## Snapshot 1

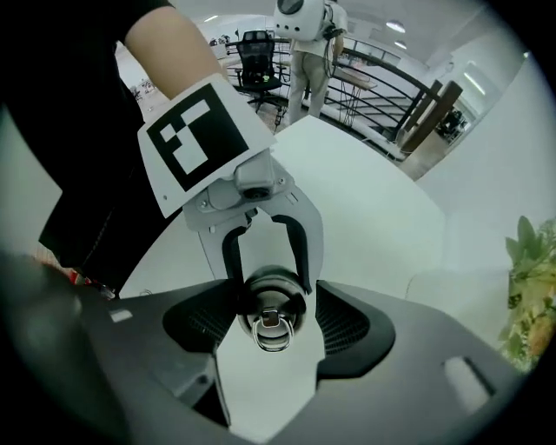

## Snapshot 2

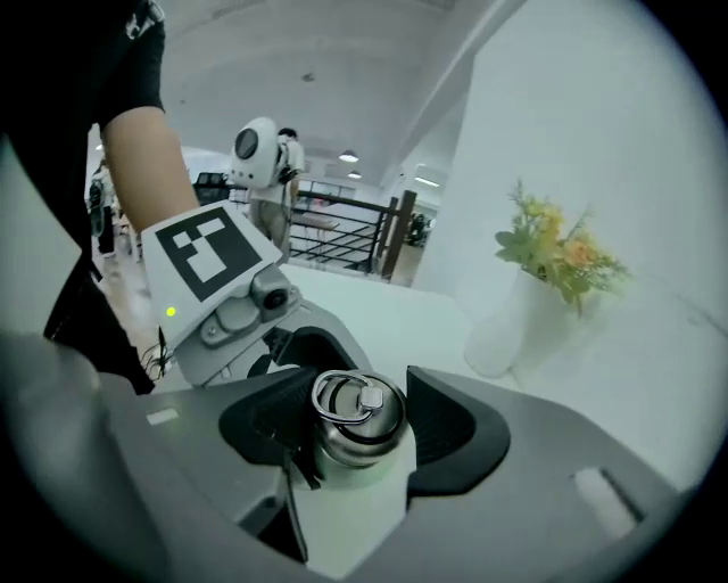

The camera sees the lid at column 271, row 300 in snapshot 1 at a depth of 83 millimetres.
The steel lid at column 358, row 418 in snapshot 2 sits 72 millimetres from the camera.
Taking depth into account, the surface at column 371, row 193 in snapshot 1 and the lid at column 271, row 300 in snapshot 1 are 311 millimetres apart.
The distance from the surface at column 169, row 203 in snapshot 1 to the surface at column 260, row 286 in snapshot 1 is 89 millimetres.
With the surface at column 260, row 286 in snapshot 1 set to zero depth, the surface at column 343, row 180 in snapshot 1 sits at 190 millimetres.
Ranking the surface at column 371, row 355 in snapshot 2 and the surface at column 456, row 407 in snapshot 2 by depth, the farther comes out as the surface at column 371, row 355 in snapshot 2.
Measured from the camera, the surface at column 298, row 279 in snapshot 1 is 121 millimetres away.
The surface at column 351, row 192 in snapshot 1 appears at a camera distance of 266 millimetres.
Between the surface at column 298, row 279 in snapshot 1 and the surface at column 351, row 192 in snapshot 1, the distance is 235 millimetres.
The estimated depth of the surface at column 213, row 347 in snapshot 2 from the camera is 68 millimetres.
